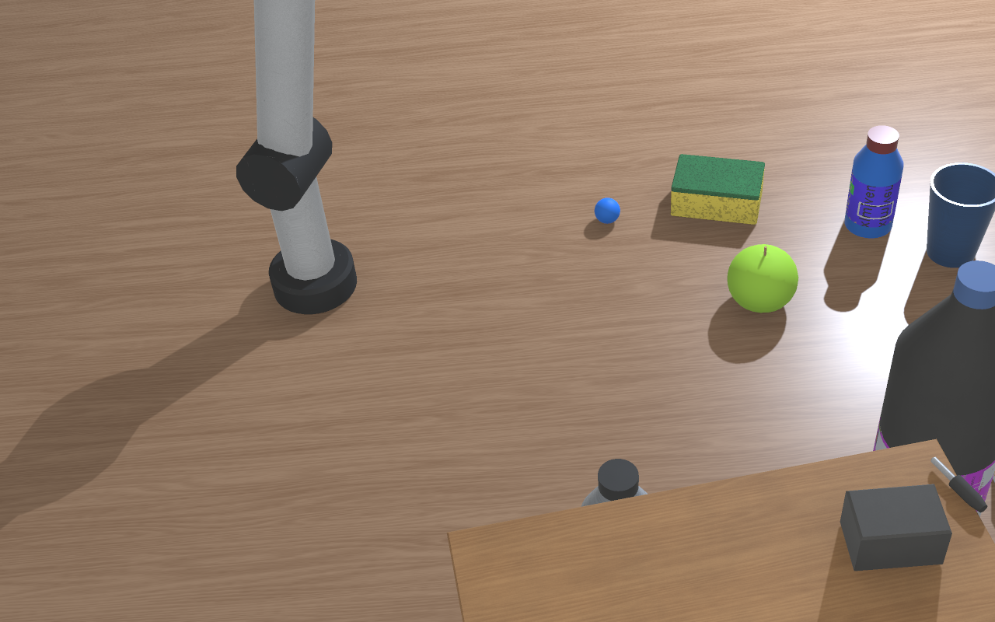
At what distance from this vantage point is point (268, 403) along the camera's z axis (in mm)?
1220

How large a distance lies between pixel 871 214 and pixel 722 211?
15.2cm

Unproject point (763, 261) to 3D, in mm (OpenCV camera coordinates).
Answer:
(256, -47, 1218)

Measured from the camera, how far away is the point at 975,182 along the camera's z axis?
1.263 meters

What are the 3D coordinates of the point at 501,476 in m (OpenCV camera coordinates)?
(0.004, 0.148, 1.137)

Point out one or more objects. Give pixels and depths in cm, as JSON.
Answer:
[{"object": "cup", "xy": [957, 221], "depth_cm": 123.0}, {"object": "block", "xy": [895, 527], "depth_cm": 66.3}]

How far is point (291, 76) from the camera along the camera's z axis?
43.66 inches

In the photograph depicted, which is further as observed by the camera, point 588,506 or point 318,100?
point 318,100

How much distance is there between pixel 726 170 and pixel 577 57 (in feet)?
1.088

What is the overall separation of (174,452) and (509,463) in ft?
1.035

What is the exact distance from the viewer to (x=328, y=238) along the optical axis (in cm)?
128.1

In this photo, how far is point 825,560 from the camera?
0.688 meters

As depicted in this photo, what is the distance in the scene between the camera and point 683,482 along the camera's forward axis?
1117 millimetres

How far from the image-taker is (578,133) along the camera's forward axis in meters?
1.487

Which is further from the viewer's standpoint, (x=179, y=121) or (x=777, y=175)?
(x=179, y=121)

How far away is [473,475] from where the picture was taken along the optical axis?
3.739ft

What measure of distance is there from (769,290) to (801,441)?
0.156 m
